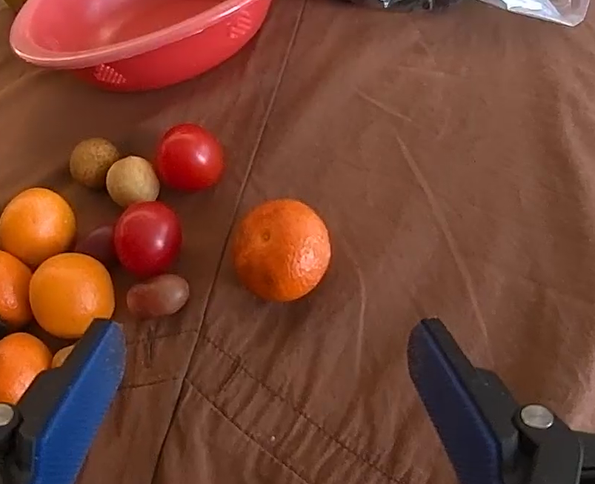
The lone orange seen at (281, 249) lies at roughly 15.7 centimeters from the camera.
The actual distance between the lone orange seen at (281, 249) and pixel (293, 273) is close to 0.9 centimeters.
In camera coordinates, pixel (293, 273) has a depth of 15.8 centimeters.
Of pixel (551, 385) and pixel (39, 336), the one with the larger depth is pixel (39, 336).
